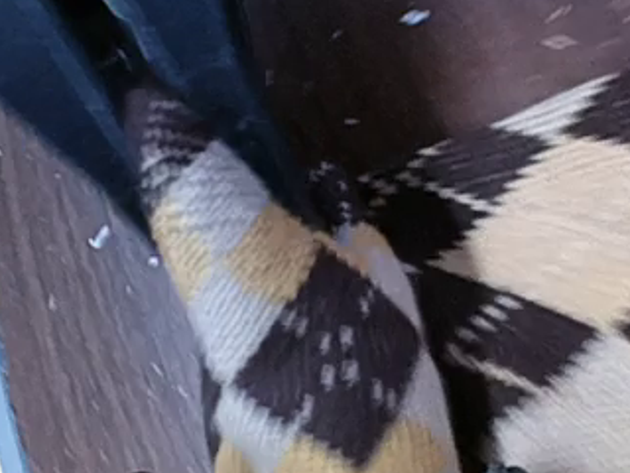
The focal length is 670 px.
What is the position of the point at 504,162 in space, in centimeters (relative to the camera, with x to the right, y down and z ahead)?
(3.5, -1.3, 11.9)

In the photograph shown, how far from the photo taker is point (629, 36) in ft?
0.393

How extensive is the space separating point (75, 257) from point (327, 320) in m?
0.110

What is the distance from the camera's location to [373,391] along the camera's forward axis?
9.6cm

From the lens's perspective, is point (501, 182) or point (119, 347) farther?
point (119, 347)

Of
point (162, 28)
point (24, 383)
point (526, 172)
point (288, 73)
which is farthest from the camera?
point (24, 383)

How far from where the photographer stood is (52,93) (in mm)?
95

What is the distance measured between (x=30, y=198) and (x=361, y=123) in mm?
112

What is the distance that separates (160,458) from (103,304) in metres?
0.044

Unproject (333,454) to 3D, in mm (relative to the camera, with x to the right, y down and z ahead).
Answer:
(3, 31, 93)

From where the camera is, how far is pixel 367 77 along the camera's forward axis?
14.7cm

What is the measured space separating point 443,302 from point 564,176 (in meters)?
0.031

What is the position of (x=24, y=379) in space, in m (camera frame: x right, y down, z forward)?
(-0.086, 0.045, 0.186)

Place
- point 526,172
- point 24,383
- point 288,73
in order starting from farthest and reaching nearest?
point 24,383 > point 288,73 > point 526,172

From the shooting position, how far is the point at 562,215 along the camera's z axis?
112 millimetres

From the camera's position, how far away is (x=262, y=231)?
99mm

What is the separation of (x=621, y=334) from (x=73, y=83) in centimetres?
9.7

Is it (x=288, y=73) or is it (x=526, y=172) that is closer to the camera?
(x=526, y=172)

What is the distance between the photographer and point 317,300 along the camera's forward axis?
98 millimetres

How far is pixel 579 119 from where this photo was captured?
0.372ft

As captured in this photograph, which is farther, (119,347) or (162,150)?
(119,347)

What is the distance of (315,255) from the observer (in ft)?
0.334

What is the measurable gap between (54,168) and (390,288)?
0.421ft
